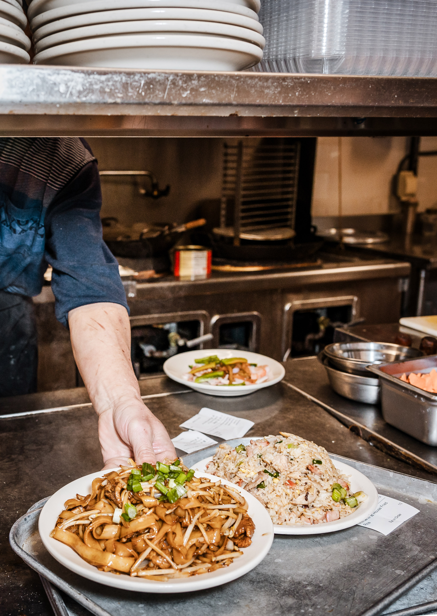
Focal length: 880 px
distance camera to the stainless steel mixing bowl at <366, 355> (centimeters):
177.4
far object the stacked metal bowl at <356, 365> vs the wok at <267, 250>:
wok
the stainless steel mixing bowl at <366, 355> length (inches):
7.5
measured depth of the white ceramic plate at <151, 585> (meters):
1.018
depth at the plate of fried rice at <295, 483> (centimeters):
123.2
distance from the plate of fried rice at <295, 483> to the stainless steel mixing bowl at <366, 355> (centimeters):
59.4
